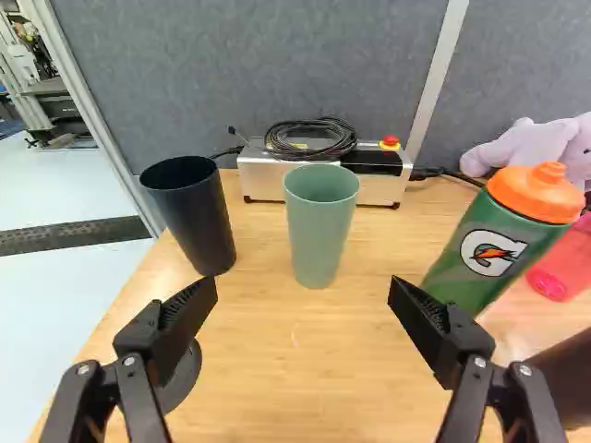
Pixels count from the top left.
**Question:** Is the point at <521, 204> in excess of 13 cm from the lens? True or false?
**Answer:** true

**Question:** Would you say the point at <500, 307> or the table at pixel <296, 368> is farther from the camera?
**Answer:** the point at <500, 307>

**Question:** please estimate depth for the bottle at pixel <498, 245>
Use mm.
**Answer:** 201 mm

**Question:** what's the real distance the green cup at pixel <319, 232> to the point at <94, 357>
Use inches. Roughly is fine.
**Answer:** 13 in

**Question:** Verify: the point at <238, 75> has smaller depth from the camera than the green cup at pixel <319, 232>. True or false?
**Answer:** false

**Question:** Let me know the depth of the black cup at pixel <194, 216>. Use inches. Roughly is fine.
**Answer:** 11 in

